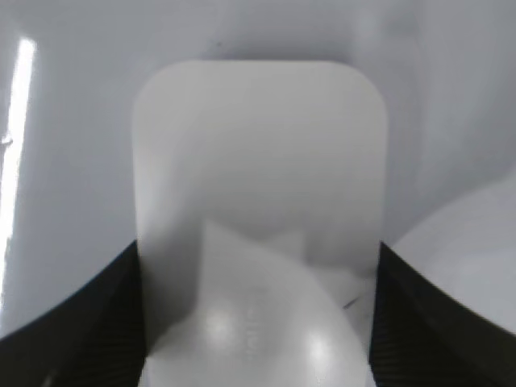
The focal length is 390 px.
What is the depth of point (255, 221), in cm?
9.9
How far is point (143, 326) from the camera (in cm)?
10.4
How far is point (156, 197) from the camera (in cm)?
9.8
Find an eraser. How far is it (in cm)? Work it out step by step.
Location: (258, 185)
Opposite edges: (136, 223), (380, 223)
Size in pixels = 380 - 136 = 244 px
Physical size: about 6.1 cm
Depth = focal length * physical size / size in pixels = 390 * 6.1 / 244 = 9.8 cm
